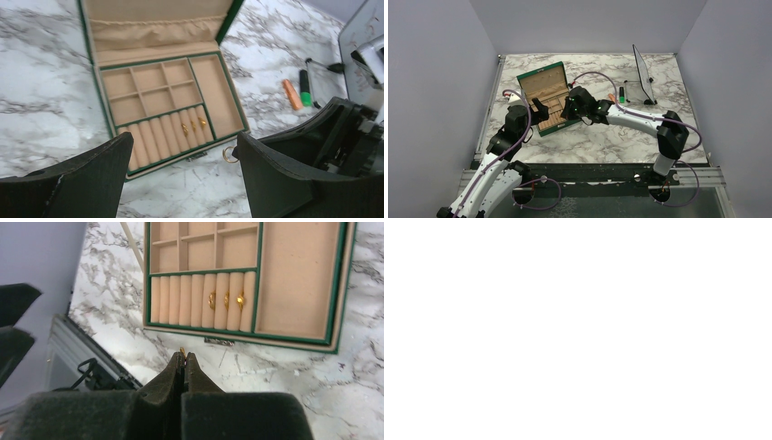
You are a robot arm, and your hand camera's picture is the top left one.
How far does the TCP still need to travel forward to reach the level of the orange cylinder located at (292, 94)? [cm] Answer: Approx. 27.0 cm.
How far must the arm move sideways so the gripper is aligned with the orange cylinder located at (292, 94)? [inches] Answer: Approximately 10.3 in right.
